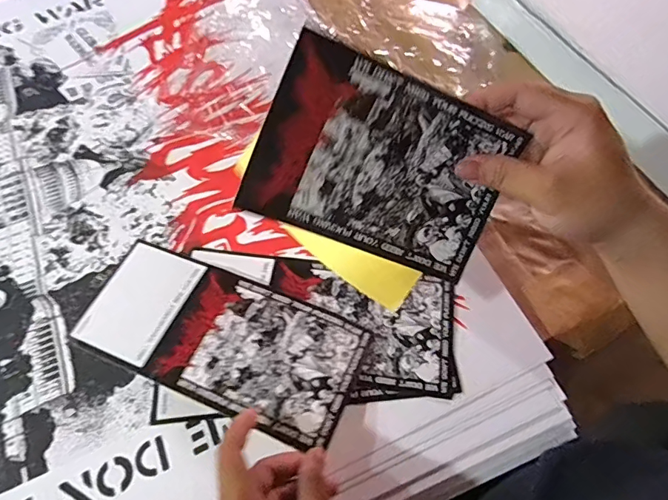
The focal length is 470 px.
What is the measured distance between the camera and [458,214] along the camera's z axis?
0.290m

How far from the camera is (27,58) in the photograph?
54.3 cm

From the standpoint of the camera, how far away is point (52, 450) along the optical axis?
1.077ft

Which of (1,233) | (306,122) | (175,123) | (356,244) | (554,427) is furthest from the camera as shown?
(175,123)

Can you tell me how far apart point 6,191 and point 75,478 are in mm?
275

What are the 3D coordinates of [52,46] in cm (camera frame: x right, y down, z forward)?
(-33.1, -24.0, 55.3)

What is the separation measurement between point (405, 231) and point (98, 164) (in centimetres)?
32.3

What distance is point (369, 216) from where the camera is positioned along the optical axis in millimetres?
282

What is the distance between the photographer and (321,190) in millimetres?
271

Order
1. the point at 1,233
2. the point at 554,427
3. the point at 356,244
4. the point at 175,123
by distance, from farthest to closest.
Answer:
1. the point at 175,123
2. the point at 1,233
3. the point at 554,427
4. the point at 356,244

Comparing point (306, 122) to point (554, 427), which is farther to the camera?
point (554, 427)

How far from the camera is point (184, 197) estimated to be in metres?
0.433

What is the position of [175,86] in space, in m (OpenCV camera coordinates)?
(-0.171, -0.177, 0.508)

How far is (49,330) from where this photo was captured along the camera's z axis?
0.373 metres

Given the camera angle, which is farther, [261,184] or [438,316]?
[438,316]

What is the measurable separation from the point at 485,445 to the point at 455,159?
0.666 feet

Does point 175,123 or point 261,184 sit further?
point 175,123

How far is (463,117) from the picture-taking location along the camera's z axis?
26.3 cm

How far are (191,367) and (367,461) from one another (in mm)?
141

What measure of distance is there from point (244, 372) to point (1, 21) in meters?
0.558

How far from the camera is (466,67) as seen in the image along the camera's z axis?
507 mm

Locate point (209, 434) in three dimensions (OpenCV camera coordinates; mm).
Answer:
(-87, 129, 328)

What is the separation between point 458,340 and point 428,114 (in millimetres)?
182
